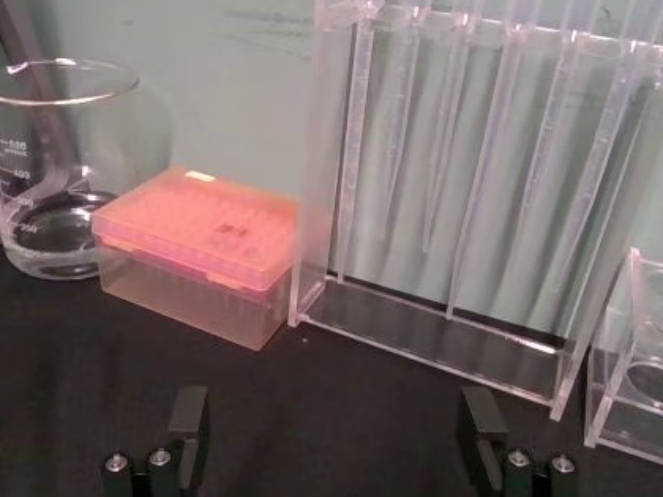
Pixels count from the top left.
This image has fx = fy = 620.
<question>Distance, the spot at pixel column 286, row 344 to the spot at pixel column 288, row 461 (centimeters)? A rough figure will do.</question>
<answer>Around 8 cm</answer>
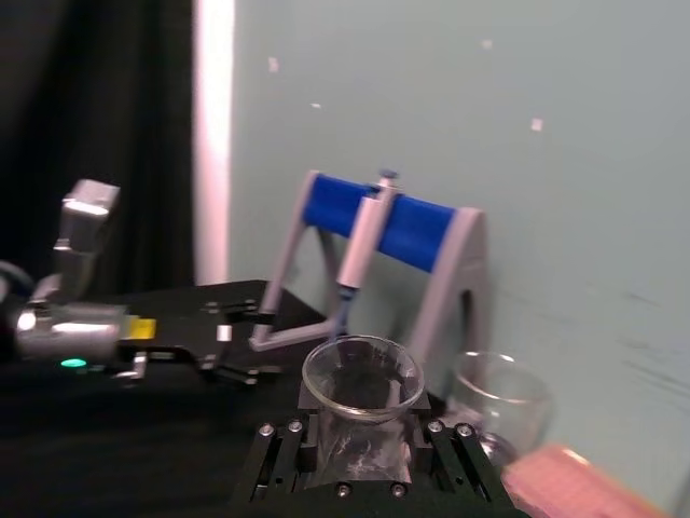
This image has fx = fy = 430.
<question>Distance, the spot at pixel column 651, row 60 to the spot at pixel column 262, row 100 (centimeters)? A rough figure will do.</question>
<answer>Around 74 cm</answer>
